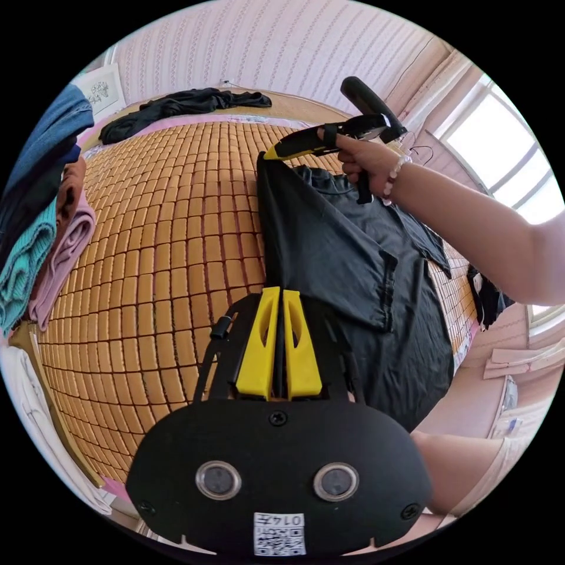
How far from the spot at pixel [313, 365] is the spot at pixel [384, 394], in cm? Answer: 24.0 cm
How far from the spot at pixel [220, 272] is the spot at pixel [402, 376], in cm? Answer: 33.6 cm
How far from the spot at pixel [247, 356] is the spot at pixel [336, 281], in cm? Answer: 19.7 cm
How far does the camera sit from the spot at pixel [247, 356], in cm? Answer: 7.3 cm
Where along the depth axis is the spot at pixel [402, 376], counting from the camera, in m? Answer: 0.220 m
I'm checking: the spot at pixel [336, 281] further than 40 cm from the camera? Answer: no
